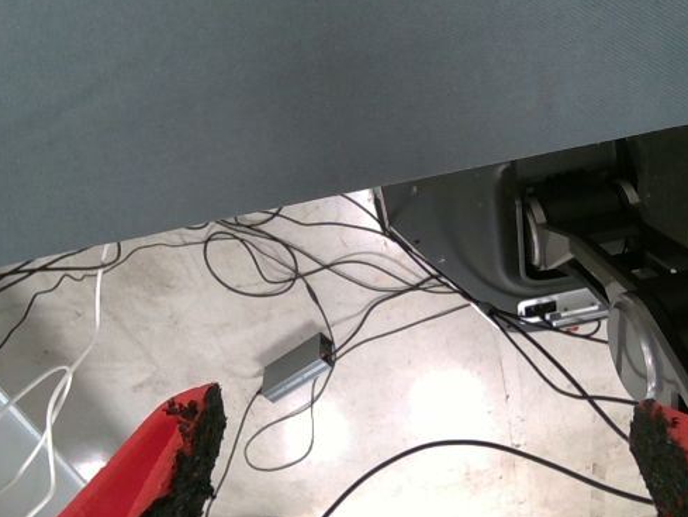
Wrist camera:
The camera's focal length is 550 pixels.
Q1. Who's closer to the camera, pixel (661, 185) or pixel (476, 490)?
A1. pixel (661, 185)

Q2. Which of pixel (89, 82) and pixel (432, 293) is the camera farther from?
A2. pixel (432, 293)

Q3. I'm wondering how far pixel (476, 490) is from pixel (432, 293). Measure in metres. A rough figure will do.
A3. 1.1 m

Q4. Camera-to-pixel (456, 407) range in metres? A rough figure will do.
A4. 1.8 m

Q5. From this vantage point, how far off is pixel (290, 179) in metres? A rough figure will do.
A5. 0.2 m

Q6. I want to know how far pixel (245, 369) is from the camera. Measure in metres. A rough figure will do.
A6. 1.6 m

